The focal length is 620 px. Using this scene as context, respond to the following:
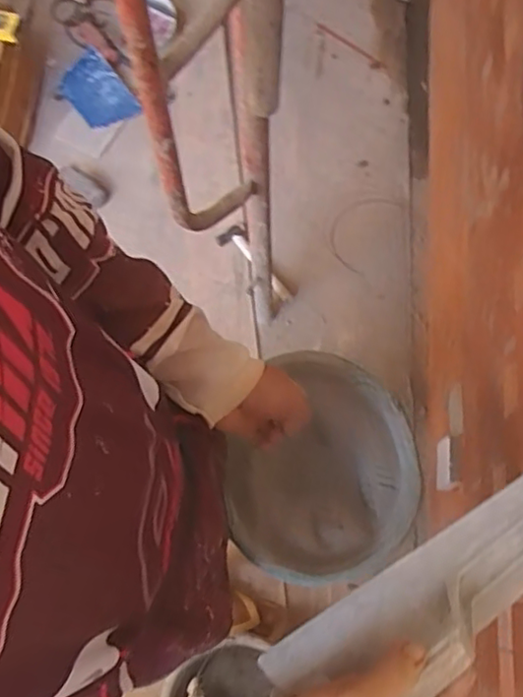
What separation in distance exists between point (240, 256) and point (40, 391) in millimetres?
1364

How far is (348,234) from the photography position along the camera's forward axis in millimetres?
1648

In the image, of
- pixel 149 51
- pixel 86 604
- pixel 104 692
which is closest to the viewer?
pixel 86 604

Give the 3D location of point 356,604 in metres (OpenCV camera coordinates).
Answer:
(0.070, 0.190, 0.443)

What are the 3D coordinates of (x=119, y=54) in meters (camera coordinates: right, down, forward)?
(-0.390, -0.822, 1.882)

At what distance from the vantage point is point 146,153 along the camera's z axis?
5.753ft

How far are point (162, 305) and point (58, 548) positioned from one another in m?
0.239

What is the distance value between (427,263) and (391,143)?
0.412m

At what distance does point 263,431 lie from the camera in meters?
0.597

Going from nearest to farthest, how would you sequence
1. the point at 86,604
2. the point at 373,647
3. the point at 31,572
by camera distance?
the point at 31,572, the point at 86,604, the point at 373,647

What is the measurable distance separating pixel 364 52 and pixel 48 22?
0.908m

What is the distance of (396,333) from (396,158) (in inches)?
20.99

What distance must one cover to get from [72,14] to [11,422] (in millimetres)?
1982

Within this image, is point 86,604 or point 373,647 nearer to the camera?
point 86,604

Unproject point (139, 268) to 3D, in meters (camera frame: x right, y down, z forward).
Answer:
(-0.095, -0.062, 0.515)

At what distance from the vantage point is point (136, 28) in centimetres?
58.1

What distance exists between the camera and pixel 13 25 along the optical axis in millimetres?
1660

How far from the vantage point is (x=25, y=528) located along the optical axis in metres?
0.295

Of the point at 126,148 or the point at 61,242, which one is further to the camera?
the point at 126,148

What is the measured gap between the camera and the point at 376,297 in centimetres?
156.2

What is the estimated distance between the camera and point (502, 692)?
0.734 meters

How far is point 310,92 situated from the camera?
178.7cm

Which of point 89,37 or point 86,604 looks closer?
point 86,604
